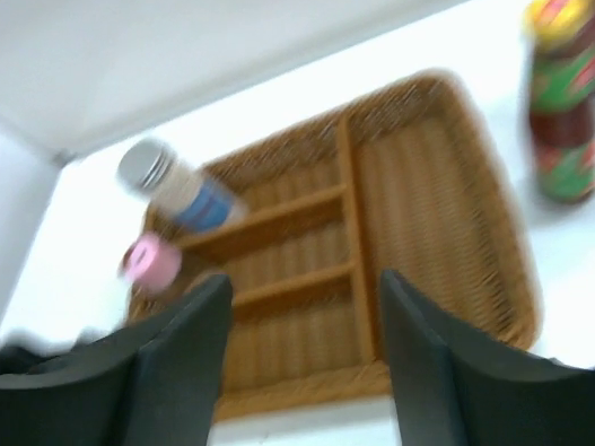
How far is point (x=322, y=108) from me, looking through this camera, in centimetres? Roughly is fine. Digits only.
59
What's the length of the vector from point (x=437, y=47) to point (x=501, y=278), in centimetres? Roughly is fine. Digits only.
32
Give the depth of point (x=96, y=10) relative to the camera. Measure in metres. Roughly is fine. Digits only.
0.63
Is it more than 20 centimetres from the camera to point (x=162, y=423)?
no
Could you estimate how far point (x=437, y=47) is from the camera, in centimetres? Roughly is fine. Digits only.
53
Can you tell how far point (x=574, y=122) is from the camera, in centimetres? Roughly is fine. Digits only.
29
